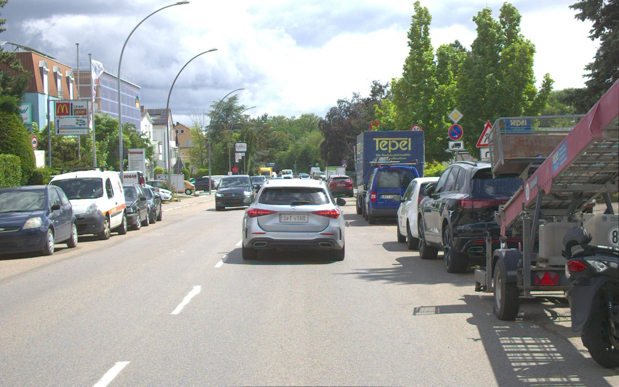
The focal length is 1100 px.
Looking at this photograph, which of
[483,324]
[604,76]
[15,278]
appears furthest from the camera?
[604,76]

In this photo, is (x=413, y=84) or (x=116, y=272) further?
(x=413, y=84)

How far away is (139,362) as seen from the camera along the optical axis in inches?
356

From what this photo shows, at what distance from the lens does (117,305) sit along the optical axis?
13.1 m

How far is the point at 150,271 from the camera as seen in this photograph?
17582 millimetres

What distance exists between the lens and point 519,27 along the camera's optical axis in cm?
5347

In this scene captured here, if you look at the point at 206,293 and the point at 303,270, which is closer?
the point at 206,293

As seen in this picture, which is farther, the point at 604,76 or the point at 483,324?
the point at 604,76

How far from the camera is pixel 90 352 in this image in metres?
9.61

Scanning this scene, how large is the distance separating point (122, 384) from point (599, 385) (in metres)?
3.47

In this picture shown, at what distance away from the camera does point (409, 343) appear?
10.1 metres

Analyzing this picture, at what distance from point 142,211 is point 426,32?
29.9m

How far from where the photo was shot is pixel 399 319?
1194 cm

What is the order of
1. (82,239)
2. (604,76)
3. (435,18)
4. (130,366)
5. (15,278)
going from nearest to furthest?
1. (130,366)
2. (15,278)
3. (604,76)
4. (82,239)
5. (435,18)

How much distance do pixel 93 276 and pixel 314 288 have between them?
4237 mm

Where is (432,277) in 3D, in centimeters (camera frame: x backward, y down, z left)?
(-1640, 130, -185)

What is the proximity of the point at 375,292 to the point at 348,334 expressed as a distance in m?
3.90

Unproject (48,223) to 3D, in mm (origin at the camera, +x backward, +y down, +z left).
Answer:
(-22259, 681, 5227)

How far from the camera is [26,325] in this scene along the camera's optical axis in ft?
37.3

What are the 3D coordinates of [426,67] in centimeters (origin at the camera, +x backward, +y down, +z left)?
(-5923, -649, -640)

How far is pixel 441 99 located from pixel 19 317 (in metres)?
50.4

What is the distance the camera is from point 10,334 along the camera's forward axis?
35.6ft

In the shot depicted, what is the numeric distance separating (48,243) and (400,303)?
10.8 meters
